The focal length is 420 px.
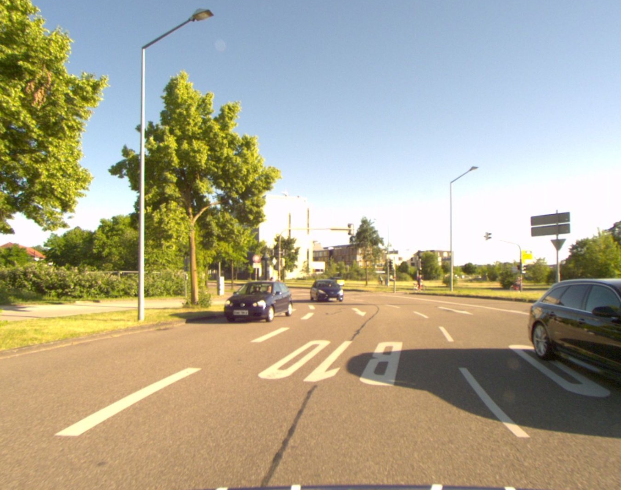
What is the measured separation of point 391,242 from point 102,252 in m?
44.1

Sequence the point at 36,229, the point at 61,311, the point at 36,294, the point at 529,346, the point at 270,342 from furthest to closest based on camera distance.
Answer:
the point at 36,294 > the point at 61,311 > the point at 36,229 > the point at 270,342 > the point at 529,346

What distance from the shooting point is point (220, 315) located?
55.1 feet

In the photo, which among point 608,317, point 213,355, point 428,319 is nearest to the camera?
point 608,317

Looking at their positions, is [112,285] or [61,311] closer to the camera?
[61,311]

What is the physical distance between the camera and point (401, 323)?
573 inches

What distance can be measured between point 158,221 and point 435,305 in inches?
637

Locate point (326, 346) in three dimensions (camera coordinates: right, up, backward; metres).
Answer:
(0.36, -2.44, -9.79)

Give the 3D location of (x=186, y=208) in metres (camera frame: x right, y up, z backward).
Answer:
(-6.01, 1.73, -20.12)

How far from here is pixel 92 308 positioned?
1914 centimetres

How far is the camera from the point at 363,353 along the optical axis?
893cm

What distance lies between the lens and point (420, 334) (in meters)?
12.0

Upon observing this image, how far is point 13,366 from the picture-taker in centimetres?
773

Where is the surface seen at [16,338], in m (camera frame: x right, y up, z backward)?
(-7.53, -2.40, -10.28)

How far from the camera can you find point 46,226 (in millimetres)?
12402

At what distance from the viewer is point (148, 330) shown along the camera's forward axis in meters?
12.5

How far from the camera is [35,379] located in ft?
21.8

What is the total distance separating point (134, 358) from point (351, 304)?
18250mm

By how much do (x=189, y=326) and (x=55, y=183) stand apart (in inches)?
237

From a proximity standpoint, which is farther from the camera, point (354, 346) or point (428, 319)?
point (428, 319)

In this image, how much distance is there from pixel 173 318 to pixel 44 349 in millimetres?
6649

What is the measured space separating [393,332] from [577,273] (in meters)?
47.0

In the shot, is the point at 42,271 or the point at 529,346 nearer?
the point at 529,346
